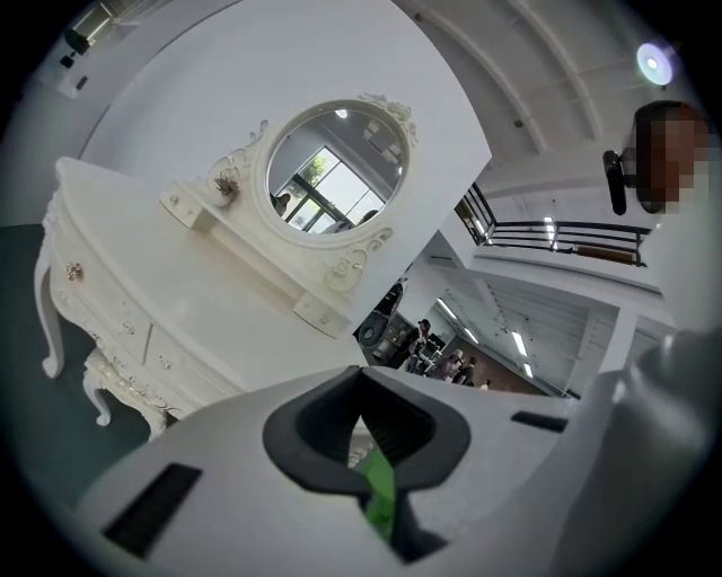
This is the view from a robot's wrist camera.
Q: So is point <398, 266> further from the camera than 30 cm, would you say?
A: Yep.
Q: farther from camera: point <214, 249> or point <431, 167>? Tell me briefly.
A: Point <431, 167> lies farther out.
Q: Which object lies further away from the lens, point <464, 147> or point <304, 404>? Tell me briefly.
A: That's point <464, 147>.
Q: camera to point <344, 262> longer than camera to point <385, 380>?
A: Yep.
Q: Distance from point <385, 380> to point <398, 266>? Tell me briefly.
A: I'd say 63.6 cm.
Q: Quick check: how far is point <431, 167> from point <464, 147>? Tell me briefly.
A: roughly 29.4 cm
